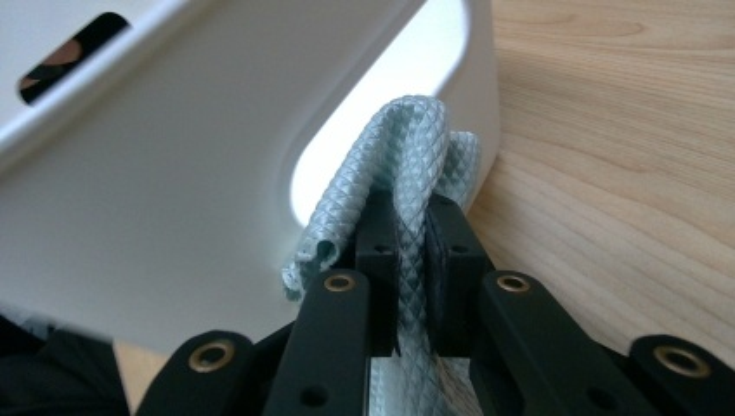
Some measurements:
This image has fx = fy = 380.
the cloth at (415, 137) z distance from camera:
0.10 m.
the cloth at (415, 137) ↔ point (352, 248) distance:
0.04 m.
depth of point (529, 96):
0.22 m.
depth reading for point (706, 195):
0.15 m.
point (706, 33) camera depth:
0.20 m.
point (404, 167) compared to point (586, 85), nearer:
Point (404, 167).
point (352, 248) distance to camera:
0.09 m.
depth to point (91, 370):
0.33 m.
